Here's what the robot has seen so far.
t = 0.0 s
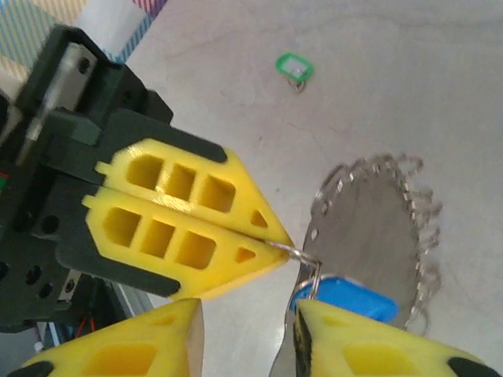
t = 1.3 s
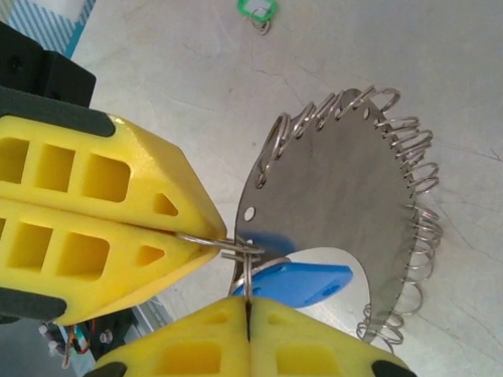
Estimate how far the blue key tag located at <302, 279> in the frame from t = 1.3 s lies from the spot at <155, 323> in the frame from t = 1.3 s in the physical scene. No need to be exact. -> 283 millimeters
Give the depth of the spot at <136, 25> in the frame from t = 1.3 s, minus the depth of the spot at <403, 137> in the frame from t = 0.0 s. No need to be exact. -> 161 millimeters
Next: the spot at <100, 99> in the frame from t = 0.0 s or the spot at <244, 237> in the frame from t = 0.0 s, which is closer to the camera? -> the spot at <244, 237> in the frame from t = 0.0 s
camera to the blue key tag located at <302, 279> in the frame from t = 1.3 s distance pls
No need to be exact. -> 134 millimeters
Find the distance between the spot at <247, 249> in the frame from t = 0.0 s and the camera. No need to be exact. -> 122 millimeters
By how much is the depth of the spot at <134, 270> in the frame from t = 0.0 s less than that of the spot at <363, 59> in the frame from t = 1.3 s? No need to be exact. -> 158 millimeters
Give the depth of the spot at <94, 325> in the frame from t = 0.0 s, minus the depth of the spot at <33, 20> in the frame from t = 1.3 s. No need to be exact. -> -116 millimeters
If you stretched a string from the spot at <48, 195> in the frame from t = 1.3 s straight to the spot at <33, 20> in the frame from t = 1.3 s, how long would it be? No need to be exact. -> 585 millimeters
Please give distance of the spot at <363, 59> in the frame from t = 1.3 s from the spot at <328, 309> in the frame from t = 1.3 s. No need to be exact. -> 173 millimeters
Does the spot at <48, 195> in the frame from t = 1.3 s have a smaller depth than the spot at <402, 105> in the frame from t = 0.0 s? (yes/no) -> yes
